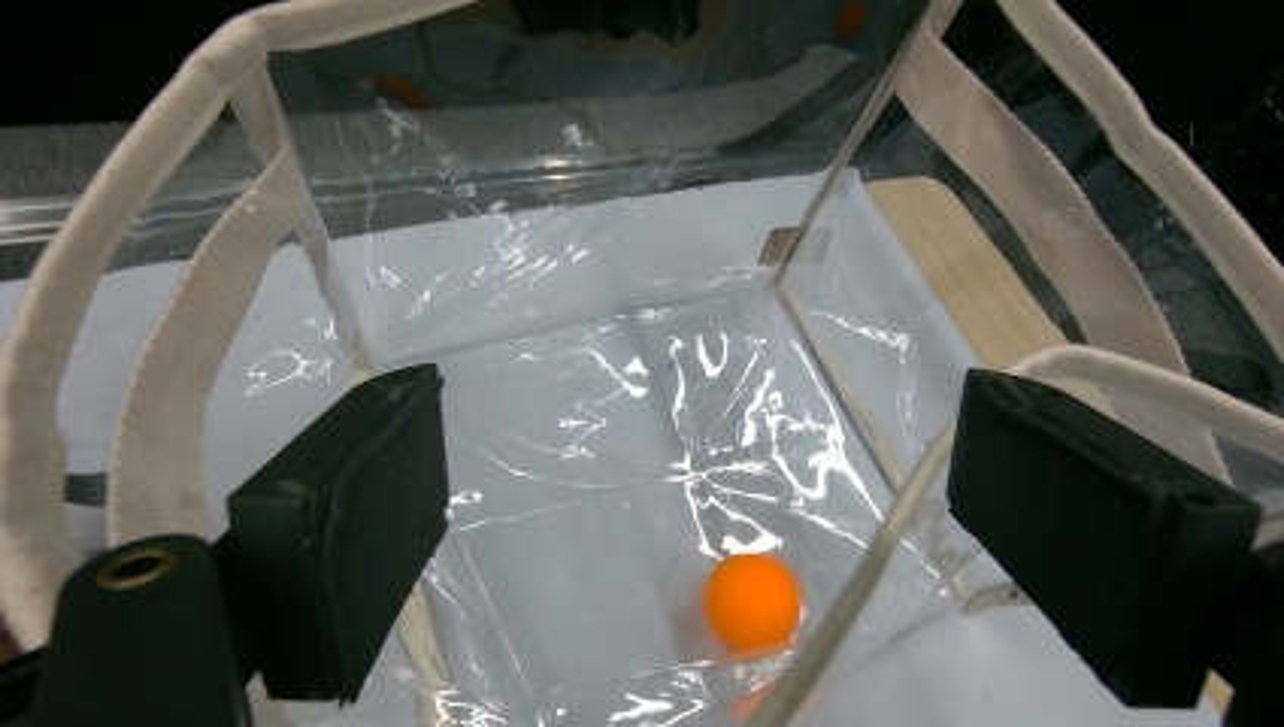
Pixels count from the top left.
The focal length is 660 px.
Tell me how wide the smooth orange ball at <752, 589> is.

~3.9 cm

